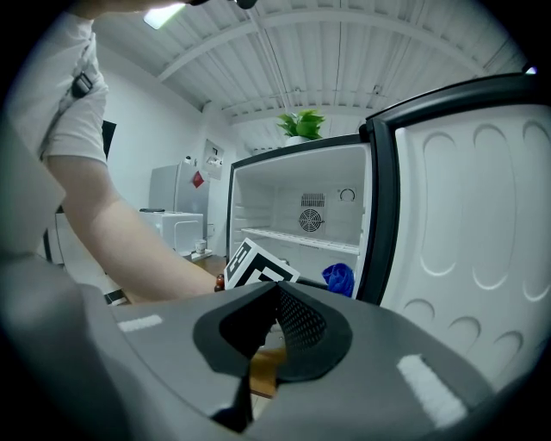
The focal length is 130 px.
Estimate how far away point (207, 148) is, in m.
1.88
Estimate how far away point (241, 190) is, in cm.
42.4
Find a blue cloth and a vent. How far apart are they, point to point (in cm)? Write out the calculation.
Blue cloth: at (339, 276), depth ≈ 20.6 cm
Vent: at (311, 200), depth ≈ 46.5 cm
Difference across the image ≈ 16.7 cm
Depth difference = 46.5 − 20.6 = 25.9 cm
Total distance = √(difference across the image² + depth difference²) = √(16.7² + 25.9²) = 30.8 cm
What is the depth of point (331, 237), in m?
0.41
